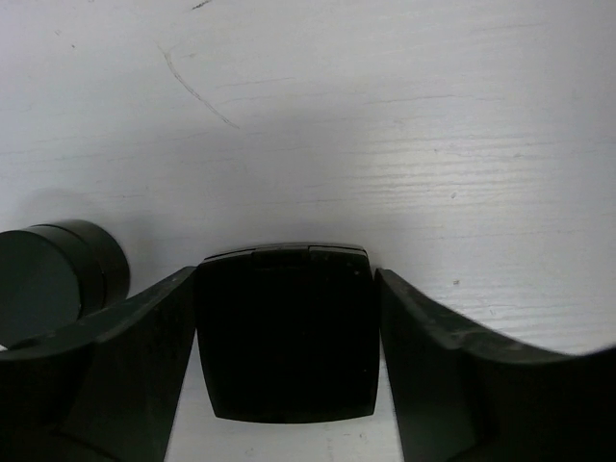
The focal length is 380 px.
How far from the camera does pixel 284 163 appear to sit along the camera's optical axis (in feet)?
0.48

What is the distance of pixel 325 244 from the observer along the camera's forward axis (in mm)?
148

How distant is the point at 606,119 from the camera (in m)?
0.13

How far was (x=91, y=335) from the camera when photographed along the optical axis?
0.267 feet

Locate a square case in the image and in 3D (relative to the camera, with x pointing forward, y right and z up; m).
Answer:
(286, 332), at (0.133, -0.005, -0.035)

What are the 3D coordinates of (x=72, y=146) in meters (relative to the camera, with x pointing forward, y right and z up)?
(0.154, -0.094, 0.036)

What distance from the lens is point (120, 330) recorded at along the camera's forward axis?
0.09 meters

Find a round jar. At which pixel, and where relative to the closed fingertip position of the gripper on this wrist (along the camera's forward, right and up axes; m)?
(58, 279), offset (-0.022, -0.077, 0.001)

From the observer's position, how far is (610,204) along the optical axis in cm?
13.8

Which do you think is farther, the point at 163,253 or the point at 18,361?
the point at 163,253

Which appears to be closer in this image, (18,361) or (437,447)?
(18,361)

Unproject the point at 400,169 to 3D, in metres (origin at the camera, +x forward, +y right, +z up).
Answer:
(0.143, 0.038, 0.025)

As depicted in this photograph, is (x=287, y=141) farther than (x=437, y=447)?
Yes

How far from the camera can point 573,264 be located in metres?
0.14

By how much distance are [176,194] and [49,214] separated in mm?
57

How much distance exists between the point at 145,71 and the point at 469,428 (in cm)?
15.6

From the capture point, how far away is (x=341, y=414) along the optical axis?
0.450 ft

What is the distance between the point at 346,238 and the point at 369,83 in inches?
2.31

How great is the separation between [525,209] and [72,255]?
16.5 centimetres
